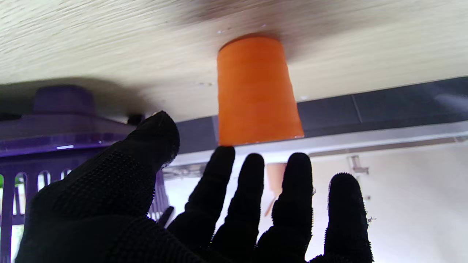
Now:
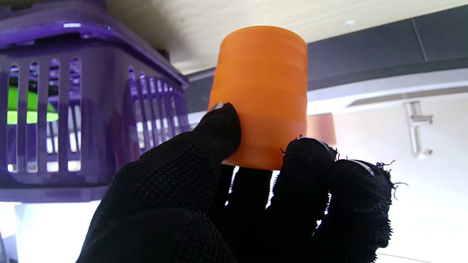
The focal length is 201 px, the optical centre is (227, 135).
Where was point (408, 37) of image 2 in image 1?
[347, 103]
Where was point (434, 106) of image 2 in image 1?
[370, 160]
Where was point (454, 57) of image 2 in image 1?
[381, 120]
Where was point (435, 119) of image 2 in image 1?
[371, 170]
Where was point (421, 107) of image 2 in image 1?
[359, 160]
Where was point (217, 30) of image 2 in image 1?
[193, 104]
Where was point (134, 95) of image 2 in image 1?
hidden
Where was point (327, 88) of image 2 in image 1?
[287, 141]
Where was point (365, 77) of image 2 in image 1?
[316, 134]
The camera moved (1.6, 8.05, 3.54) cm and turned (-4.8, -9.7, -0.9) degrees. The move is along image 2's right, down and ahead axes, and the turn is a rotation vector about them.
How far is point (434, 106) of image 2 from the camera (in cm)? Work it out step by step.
Same point in image 1: (370, 160)
Lens distortion: small
Corrected for the turn = (370, 160) rotated by (4.8, 9.7, 0.9) degrees = (427, 148)
Parallax in y = 148 − 106 = 42 px
Pixels from centre = 148 − 135 = 13 px
Depth = (focal length × move down − pixels from centre × move ahead) ÷ parallax = (201 × 8.05 − 13 × 3.54) ÷ 42 = (1618.05 − 46.02) ÷ 42 = 1572.03 ÷ 42 = 37.4 cm
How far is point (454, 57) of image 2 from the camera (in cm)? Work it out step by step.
Same point in image 1: (381, 120)
Lens distortion: too large to triangulate
Depth ≈ 36.6 cm
